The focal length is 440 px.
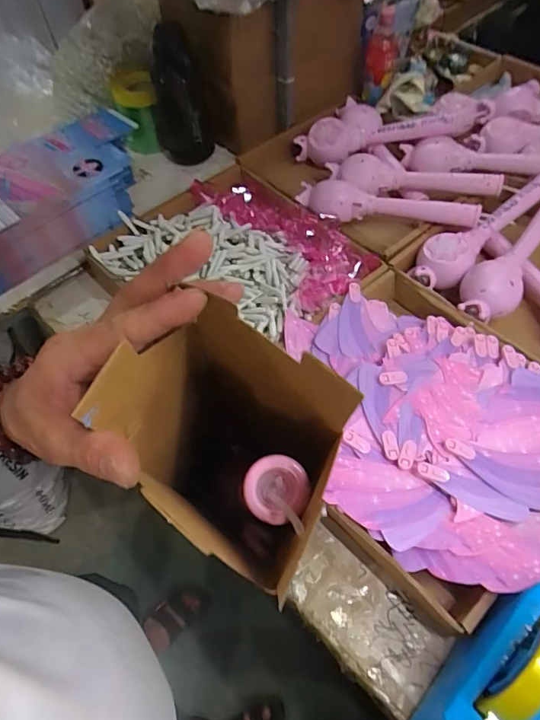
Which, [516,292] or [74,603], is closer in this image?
[74,603]

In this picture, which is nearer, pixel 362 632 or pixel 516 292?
pixel 362 632

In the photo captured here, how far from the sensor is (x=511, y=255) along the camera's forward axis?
689 mm

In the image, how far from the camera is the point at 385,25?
0.945 meters

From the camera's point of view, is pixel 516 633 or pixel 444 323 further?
pixel 444 323

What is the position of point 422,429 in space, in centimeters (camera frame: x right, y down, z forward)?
(18.9, 8.7, 53.6)

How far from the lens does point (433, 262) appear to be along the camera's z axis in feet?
2.342

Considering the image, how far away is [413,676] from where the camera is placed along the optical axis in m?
0.441

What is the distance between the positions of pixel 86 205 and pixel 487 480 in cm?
77.0

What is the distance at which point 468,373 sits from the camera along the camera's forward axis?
1.931 ft

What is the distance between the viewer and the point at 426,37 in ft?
4.093

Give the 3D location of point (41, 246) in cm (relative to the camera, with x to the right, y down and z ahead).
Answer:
(-39.3, -19.3, 79.0)

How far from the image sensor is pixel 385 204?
2.622ft

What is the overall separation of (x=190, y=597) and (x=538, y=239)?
112.8cm

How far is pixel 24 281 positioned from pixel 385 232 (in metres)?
0.670

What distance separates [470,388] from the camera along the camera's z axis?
1.885ft

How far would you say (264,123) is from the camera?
1.019 metres

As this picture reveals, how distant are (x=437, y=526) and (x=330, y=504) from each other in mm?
120

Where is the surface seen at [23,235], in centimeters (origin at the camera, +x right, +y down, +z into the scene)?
(-40.7, -20.4, 76.1)

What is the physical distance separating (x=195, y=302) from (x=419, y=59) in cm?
135.6

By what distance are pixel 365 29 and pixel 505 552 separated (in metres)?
1.109

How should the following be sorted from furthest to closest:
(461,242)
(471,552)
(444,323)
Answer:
(461,242)
(444,323)
(471,552)

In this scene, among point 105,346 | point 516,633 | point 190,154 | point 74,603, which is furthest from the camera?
point 190,154
